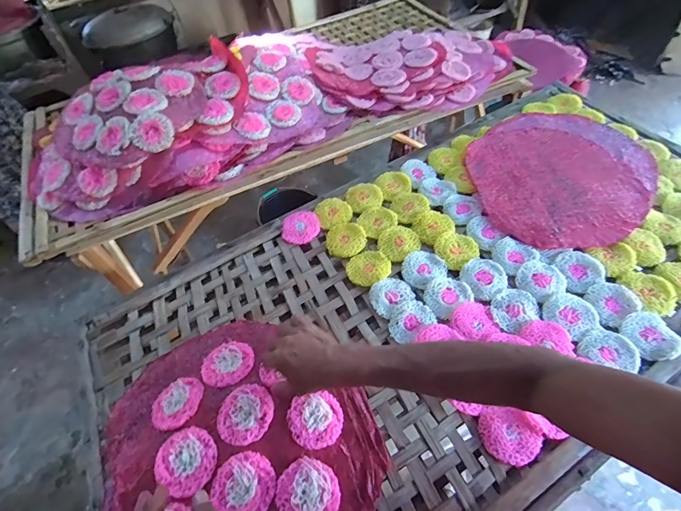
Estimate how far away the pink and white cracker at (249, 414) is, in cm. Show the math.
Endpoints: (245, 384), (245, 446)
Real span ≈ 8.8 cm
Span in the image = 446 − 384 = 62 px
Focal length ≈ 360 px
Distance from the camera = focal length × real span ÷ span in the image = 360 × 8.8 ÷ 62 = 51.1 cm
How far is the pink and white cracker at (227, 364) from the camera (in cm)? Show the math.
Endpoints: (201, 364), (254, 364)
Real span ≈ 8.3 cm
Span in the image = 254 − 201 = 53 px
Distance from the camera = focal length × real span ÷ span in the image = 360 × 8.3 ÷ 53 = 56.4 cm
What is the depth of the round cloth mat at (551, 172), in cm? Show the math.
Endpoints: (466, 170), (658, 170)
Real span ≈ 40.3 cm
Span in the image = 658 − 466 = 192 px
Distance from the camera = focal length × real span ÷ span in the image = 360 × 40.3 ÷ 192 = 75.6 cm
